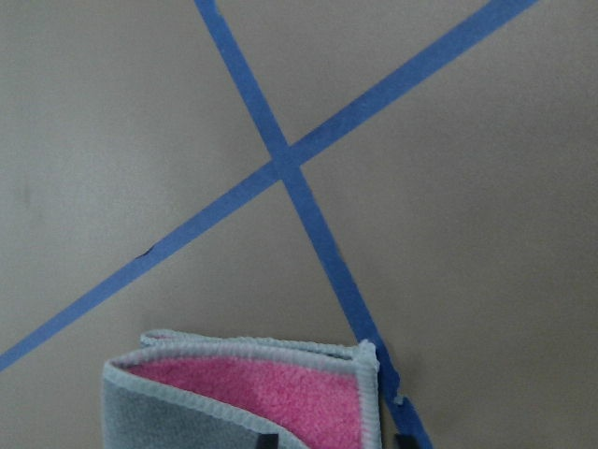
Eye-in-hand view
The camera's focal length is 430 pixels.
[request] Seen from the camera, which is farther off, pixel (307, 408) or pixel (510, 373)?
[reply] pixel (307, 408)
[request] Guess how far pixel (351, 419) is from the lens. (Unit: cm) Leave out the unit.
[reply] 16.3
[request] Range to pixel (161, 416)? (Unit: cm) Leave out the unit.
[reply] 18.4
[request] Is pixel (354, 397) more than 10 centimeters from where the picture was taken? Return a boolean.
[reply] True
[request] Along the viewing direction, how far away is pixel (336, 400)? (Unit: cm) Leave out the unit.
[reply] 16.5
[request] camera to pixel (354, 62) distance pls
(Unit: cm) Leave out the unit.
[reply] 17.4
